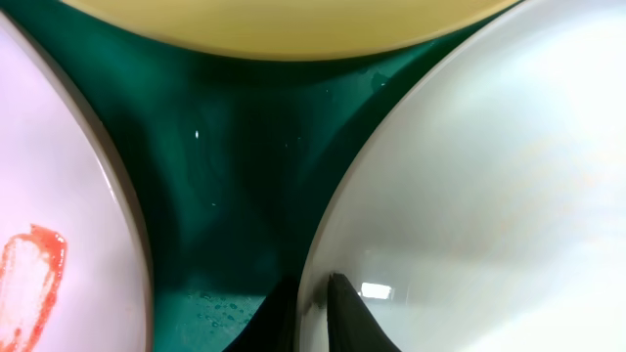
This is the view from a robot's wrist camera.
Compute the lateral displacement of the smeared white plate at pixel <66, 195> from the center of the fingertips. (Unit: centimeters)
Left by 6.5cm.
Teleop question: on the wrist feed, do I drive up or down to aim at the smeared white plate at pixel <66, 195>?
Up.
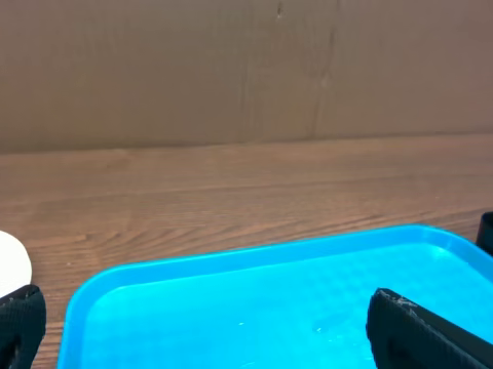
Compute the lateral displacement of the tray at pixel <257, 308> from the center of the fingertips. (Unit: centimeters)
Right by 4.6cm.
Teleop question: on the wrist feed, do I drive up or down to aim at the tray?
Down.
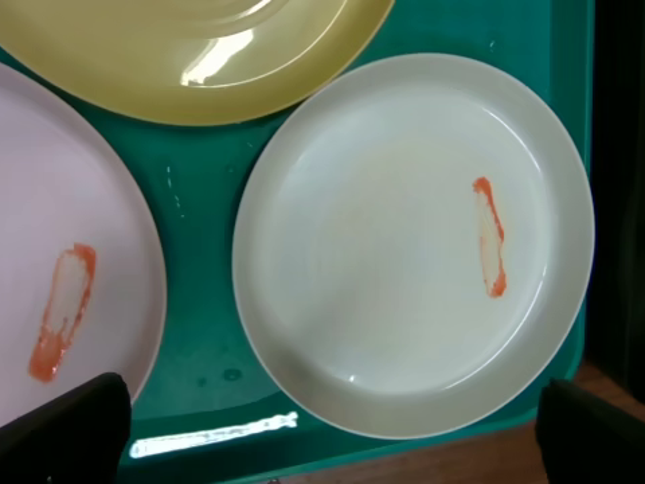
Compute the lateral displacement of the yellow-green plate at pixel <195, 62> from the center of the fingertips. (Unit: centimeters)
Left by 5.8cm.
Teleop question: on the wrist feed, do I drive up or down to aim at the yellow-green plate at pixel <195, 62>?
Up.
